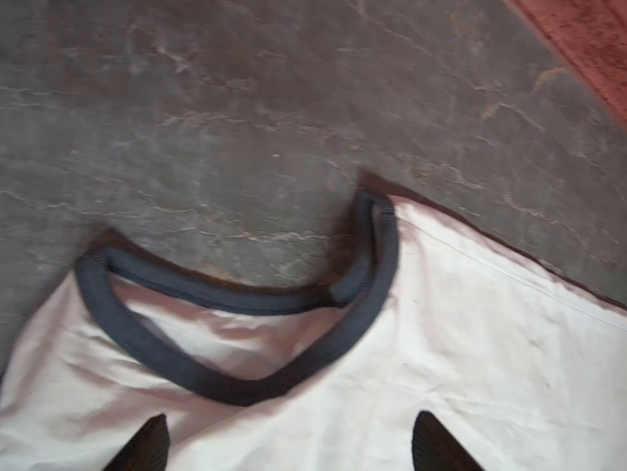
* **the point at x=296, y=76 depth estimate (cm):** 24
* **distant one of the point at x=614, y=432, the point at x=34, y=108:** point at x=614, y=432
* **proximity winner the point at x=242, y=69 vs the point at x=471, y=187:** point at x=242, y=69
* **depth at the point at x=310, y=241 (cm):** 24
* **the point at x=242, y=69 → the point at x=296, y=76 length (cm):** 4
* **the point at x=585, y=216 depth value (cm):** 36
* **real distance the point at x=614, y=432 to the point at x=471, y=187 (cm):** 31
